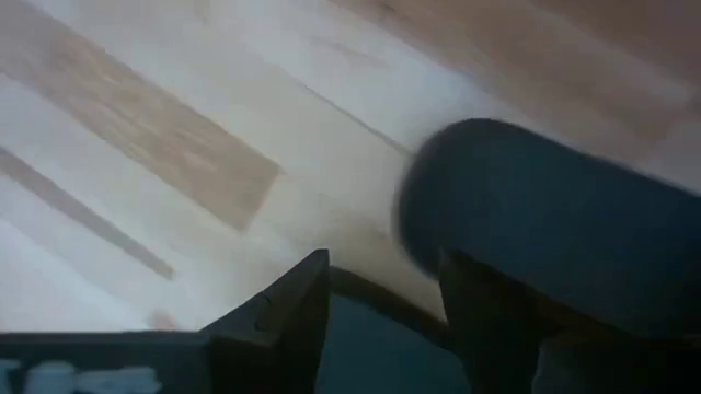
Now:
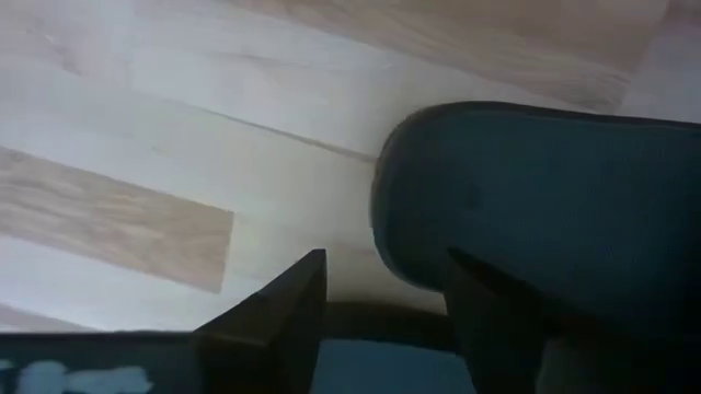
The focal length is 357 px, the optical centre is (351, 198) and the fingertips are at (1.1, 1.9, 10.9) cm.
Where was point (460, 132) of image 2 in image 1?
[490, 147]
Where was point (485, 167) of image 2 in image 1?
[505, 184]
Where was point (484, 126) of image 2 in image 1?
[511, 147]
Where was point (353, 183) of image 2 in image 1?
[386, 170]
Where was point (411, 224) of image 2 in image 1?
[429, 216]
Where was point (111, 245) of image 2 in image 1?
[170, 165]
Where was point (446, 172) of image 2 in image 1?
[470, 178]
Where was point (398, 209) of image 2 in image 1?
[421, 199]
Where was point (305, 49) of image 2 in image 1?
[382, 51]
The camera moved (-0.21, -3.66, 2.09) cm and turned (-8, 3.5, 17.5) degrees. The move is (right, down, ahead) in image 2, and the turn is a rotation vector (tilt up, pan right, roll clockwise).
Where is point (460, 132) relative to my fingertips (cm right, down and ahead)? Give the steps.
Match in image 1: (490, 147)
Lens distortion: small
Without the rotation = (490, 147) rotated by (8, -3.5, -17.5) degrees = (441, 60)
Parallax in y = 60 - 132 = -72 px
Pixels from centre = 60 - 198 = -138 px
Depth = (focal length * move down - pixels from centre * move ahead) / parallax = (357 * (-3.66) - (-138) * 2.09) / (-72) = (-1306.62 - (-288.42)) / (-72) = -1018.2 / (-72) = 14.1 cm
Right of the camera = (x - centre x) * depth / focal length = (460 - 351) * 14.1 / 357 = 4.3 cm
Down from the camera = (y - centre y) * depth / focal length = (132 - 198) * 14.1 / 357 = -2.6 cm
From the fingertips = (right, down, depth) - fingertips = (4.3, -2.6, 14.1) - (1.1, 1.9, 10.9) = (3.2, -4.5, 3.2) cm
Between the fingers? no
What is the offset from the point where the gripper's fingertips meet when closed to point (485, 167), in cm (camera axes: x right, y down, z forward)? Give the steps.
Match in image 1: (505, 184)
Lens distortion: small
Without the rotation = (505, 184) rotated by (8, -3.5, -17.5) degrees = (465, 92)
Parallax in y = 92 - 167 = -75 px
Pixels from centre = 92 - 198 = -106 px
Depth = (focal length * move down - pixels from centre * move ahead) / parallax = (357 * (-3.66) - (-106) * 2.09) / (-75) = (-1306.62 - (-221.54)) / (-75) = -1085.08 / (-75) = 14.5 cm
Right of the camera = (x - centre x) * depth / focal length = (485 - 351) * 14.5 / 357 = 5.4 cm
Down from the camera = (y - centre y) * depth / focal length = (167 - 198) * 14.5 / 357 = -1.3 cm
From the fingertips = (right, down, depth) - fingertips = (5.4, -1.3, 14.5) - (1.1, 1.9, 10.9) = (4.3, -3.2, 3.6) cm
Between the fingers? no
